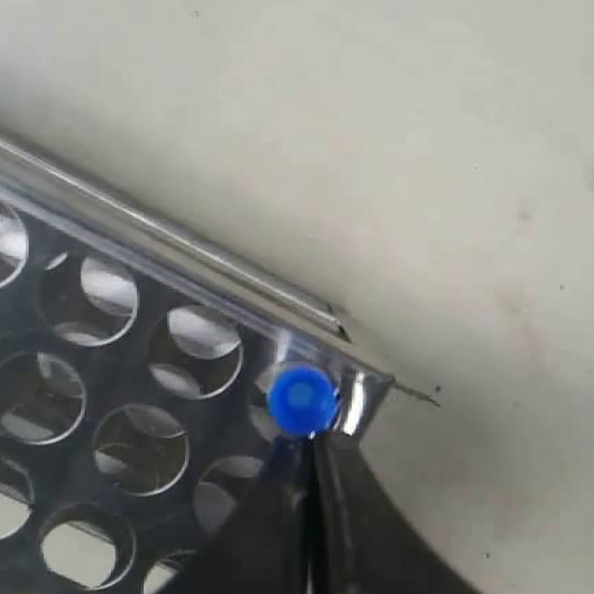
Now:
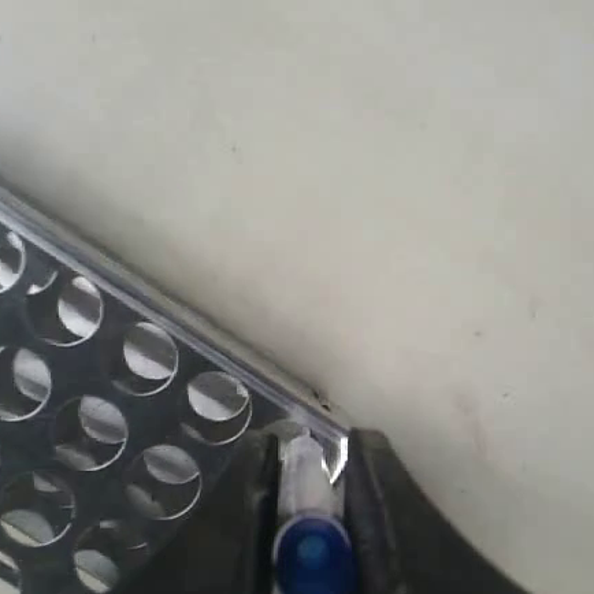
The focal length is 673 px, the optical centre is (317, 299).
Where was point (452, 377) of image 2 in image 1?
[495, 273]
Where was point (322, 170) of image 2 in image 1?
[313, 25]
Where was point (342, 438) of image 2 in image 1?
[360, 374]
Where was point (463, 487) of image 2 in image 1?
[515, 400]
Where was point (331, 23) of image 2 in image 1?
out of view
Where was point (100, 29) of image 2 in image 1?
out of view
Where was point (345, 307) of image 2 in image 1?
[358, 200]
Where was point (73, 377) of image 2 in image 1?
[4, 329]
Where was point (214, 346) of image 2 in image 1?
[183, 273]
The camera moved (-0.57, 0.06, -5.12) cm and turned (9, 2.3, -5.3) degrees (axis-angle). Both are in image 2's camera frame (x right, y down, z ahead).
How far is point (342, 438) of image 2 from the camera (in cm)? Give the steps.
Match in image 1: (360, 374)
Lens distortion: small
Without the rotation = (360, 374) rotated by (-9, -2.3, 5.3) degrees = (322, 486)
Disparity in y = 486 − 438 = 48 px
Pixels from centre = 486 − 299 = 187 px
Depth = (focal length × move down − pixels from centre × move ahead) ÷ disparity = (673 × 0.06 − 187 × (-5.12)) ÷ 48 = (40.38 − (-957.44)) ÷ 48 = 997.82 ÷ 48 = 20.8 cm
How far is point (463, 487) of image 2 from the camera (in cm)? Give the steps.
Match in image 1: (515, 400)
Lens distortion: small
Without the rotation = (515, 400) rotated by (-9, -2.3, 5.3) degrees = (478, 527)
Disparity in y = 527 − 487 = 40 px
Pixels from centre = 527 − 299 = 228 px
Depth = (focal length × move down − pixels from centre × move ahead) ÷ disparity = (673 × 0.06 − 228 × (-5.12)) ÷ 40 = (40.38 − (-1167.36)) ÷ 40 = 1207.74 ÷ 40 = 30.2 cm
